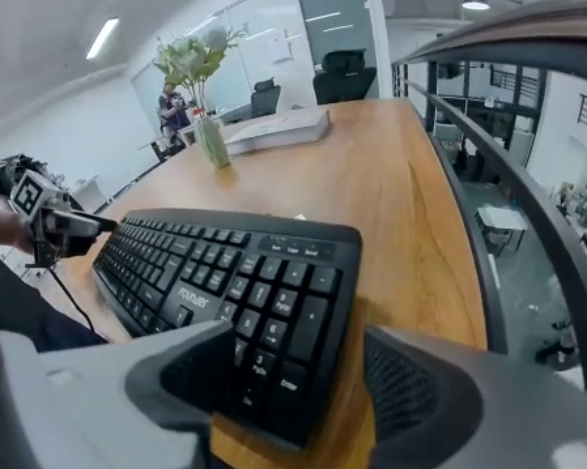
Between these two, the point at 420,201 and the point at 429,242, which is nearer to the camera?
the point at 429,242

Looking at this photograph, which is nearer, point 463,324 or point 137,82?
point 463,324

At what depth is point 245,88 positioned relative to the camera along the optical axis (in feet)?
9.574

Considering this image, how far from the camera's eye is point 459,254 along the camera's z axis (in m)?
0.148

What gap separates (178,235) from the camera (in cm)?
20.9

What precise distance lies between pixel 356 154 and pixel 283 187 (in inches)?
5.87

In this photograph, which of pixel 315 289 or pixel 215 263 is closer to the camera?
pixel 315 289

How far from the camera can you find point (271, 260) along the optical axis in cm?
14.2

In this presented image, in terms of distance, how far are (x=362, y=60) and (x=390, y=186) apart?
60.40 inches

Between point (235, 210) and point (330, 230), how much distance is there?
0.191 metres

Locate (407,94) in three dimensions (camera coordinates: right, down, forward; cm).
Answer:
(120.8, -148.9, 164.1)

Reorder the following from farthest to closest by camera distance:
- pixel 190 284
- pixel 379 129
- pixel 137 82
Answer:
pixel 137 82 → pixel 379 129 → pixel 190 284

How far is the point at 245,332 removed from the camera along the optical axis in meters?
0.119

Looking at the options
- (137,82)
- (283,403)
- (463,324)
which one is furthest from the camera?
(137,82)

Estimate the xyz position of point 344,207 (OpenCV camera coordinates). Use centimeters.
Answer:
(6.2, -3.4, 23.5)

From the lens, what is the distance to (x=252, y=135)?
48.3cm

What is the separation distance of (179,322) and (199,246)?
0.072m

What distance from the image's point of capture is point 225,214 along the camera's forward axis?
0.647 ft

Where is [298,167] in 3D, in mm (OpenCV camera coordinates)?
(9, -121, 345)

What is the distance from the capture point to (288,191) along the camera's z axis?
0.295m

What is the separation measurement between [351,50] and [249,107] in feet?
7.223

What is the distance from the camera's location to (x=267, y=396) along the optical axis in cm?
9.2

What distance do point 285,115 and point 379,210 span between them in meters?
0.772
